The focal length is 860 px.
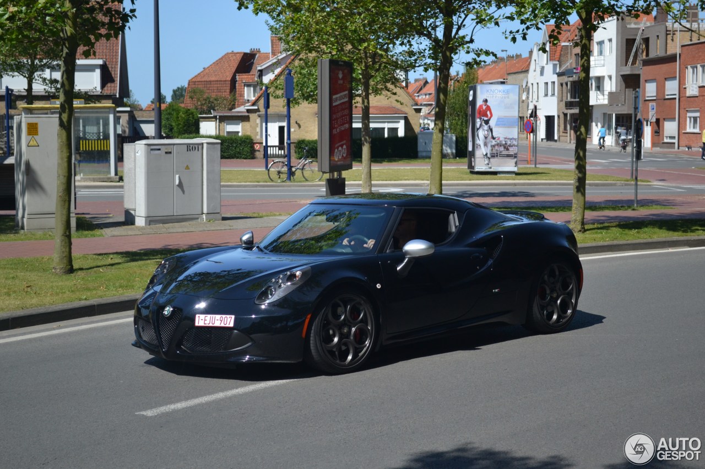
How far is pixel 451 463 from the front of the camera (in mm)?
4598

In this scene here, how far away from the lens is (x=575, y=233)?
15.0 m

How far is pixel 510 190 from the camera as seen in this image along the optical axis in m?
28.7

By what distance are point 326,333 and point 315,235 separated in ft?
3.70

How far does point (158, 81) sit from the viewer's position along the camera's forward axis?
2838cm

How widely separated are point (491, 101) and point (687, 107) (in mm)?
33868

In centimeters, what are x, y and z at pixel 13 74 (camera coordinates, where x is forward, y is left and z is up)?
(5103, 2013, 948)

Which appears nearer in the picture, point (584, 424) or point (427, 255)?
point (584, 424)

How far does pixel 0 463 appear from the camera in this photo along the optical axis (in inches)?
184

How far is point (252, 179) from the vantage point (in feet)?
108

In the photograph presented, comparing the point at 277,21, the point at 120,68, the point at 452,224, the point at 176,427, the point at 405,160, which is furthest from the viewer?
the point at 120,68

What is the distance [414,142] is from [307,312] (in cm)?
4904

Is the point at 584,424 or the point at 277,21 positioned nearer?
the point at 584,424

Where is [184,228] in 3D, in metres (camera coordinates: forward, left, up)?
(16.47, 3.22, 0.11)

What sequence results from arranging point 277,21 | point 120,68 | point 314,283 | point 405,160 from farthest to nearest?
point 120,68
point 405,160
point 277,21
point 314,283

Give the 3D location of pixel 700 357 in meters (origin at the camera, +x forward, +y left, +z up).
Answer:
(6.98, -2.83, -1.00)

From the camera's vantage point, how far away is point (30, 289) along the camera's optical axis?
32.4 feet

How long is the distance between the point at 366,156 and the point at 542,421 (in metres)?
21.7

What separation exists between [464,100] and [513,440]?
61241 mm

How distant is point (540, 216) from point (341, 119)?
5784mm

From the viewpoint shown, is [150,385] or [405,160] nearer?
[150,385]

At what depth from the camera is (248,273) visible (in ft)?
21.1

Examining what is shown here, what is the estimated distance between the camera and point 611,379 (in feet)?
20.8
